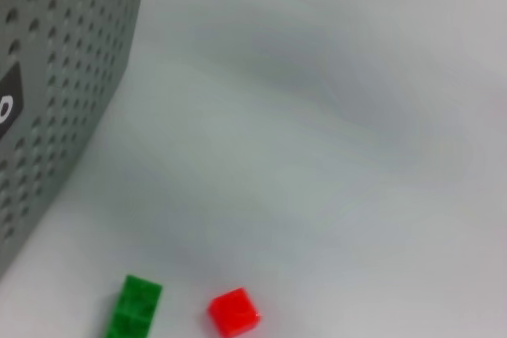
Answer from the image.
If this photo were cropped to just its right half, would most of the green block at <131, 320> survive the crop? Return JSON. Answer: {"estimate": "no"}
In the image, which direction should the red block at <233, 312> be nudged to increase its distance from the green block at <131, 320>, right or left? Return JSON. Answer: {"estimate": "right"}
